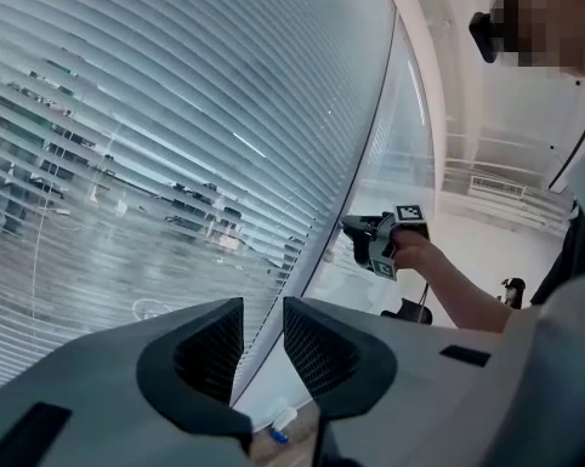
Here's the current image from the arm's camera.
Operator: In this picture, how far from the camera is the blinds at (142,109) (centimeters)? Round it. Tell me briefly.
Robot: 14 centimeters.
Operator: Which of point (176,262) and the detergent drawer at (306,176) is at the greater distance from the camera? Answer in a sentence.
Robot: The camera can't see the detergent drawer from here.
